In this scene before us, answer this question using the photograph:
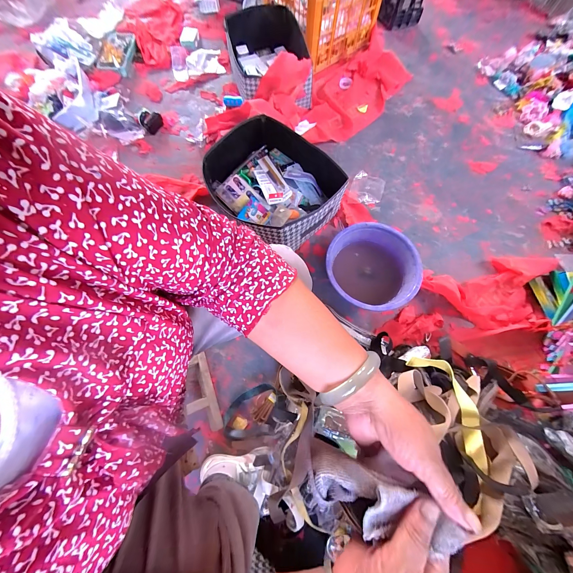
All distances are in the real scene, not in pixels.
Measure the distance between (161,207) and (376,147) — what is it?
1125mm

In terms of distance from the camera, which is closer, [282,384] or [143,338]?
[143,338]

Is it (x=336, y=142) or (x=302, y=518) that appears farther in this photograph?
(x=336, y=142)

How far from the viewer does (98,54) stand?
125.9 cm

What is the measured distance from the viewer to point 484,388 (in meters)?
0.68

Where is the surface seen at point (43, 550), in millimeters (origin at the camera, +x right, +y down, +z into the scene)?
(-153, 166, 152)

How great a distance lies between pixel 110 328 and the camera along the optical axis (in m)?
0.20

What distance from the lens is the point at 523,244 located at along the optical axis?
926 millimetres

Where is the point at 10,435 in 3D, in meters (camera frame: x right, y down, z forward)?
(-0.169, 0.091, 0.148)

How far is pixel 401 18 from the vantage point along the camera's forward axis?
3.971ft

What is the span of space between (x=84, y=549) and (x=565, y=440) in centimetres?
94.1

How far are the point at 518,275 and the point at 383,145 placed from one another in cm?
71.3

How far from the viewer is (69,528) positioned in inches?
6.71

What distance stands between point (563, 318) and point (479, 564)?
2.365 feet

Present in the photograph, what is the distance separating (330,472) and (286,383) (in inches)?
18.67

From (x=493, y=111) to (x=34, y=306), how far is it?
1.73m

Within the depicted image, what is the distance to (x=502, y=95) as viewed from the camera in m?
1.18

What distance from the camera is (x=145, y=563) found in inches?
10.25

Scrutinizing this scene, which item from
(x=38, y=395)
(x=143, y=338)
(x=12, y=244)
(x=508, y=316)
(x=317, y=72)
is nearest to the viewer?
(x=12, y=244)

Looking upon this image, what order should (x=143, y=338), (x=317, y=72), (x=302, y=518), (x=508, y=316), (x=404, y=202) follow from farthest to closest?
(x=317, y=72), (x=404, y=202), (x=508, y=316), (x=302, y=518), (x=143, y=338)

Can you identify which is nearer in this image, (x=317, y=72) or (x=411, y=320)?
(x=411, y=320)

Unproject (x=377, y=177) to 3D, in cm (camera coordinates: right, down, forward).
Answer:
(38.0, -45.5, 100.2)

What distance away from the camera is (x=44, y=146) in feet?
0.43
